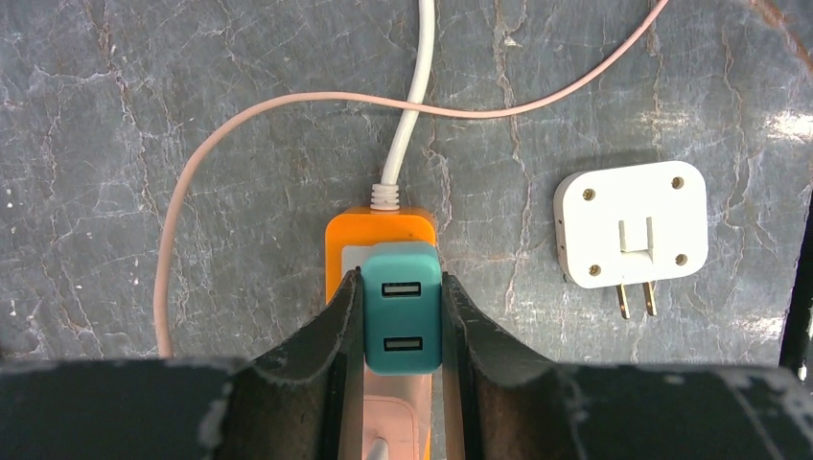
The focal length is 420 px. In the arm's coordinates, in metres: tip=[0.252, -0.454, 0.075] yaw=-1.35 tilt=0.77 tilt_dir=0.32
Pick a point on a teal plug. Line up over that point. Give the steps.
Teal plug: at (402, 265)
Where the gripper would land: (407, 282)
Gap right in the image: about 0.000 m
Gap up in the image: about 0.008 m
Image right, in the arm's axes = (cos(yaw), sin(yaw)) = (cos(-1.35), sin(-1.35)) = (0.219, -0.976)
Image up, in the arm's axes = (-sin(yaw), cos(yaw)) = (0.976, 0.219)
Move = gap right * image right + gap up * image up = 0.000 * (0.219, -0.976) + 0.008 * (0.976, 0.219) = (0.008, 0.002) m
Target = tip + move = (0.252, -0.454) + (0.008, 0.002) = (0.260, -0.452) m
Length of the move = sqrt(0.008^2 + 0.002^2) = 0.008 m
Lined up before the move (within 0.02 m)? 0.008 < 0.02, so yes
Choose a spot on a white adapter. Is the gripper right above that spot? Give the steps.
White adapter: at (628, 210)
Where the gripper would land: (407, 282)
Gap right in the image: about 0.096 m
Gap up in the image: about 0.023 m
Image right, in the arm's axes = (cos(yaw), sin(yaw)) = (cos(-1.35), sin(-1.35)) = (0.219, -0.976)
Image up, in the arm's axes = (-sin(yaw), cos(yaw)) = (0.976, 0.219)
Move = gap right * image right + gap up * image up = 0.096 * (0.219, -0.976) + 0.023 * (0.976, 0.219) = (0.043, -0.089) m
Target = tip + move = (0.252, -0.454) + (0.043, -0.089) = (0.295, -0.543) m
Length of the move = sqrt(0.043^2 + (-0.089)^2) = 0.099 m
Lined up (within 0.02 m)? 0.099 >= 0.02, so no
